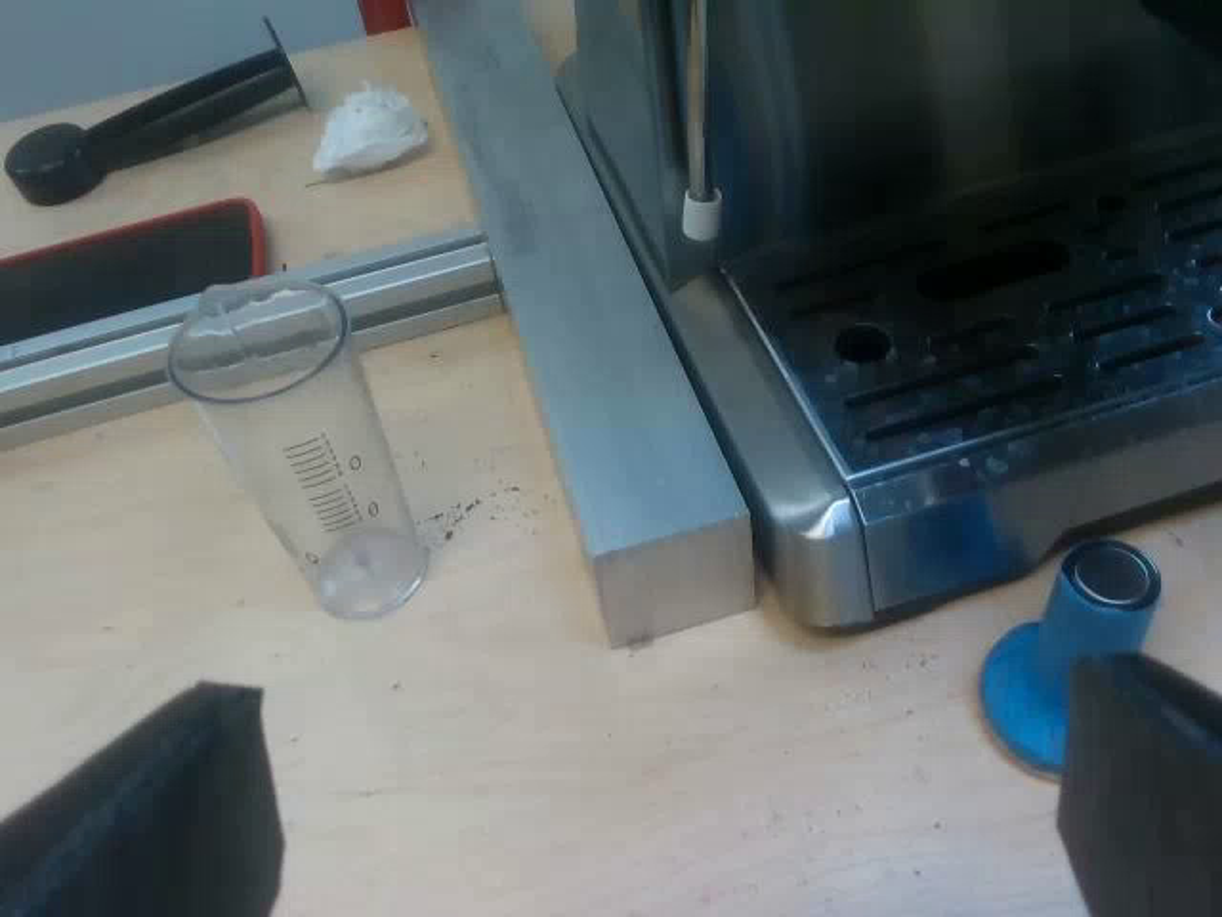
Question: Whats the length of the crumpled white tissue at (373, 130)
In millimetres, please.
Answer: 58mm.

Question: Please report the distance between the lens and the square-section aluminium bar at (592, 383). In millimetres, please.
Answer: 405mm.

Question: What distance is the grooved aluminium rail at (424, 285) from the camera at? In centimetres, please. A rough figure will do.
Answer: 49cm.

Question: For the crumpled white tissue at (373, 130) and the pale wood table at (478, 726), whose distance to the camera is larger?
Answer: The crumpled white tissue.

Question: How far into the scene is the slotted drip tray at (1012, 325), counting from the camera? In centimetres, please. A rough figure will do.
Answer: 39cm.

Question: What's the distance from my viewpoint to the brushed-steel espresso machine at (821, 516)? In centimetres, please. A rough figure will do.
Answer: 35cm.

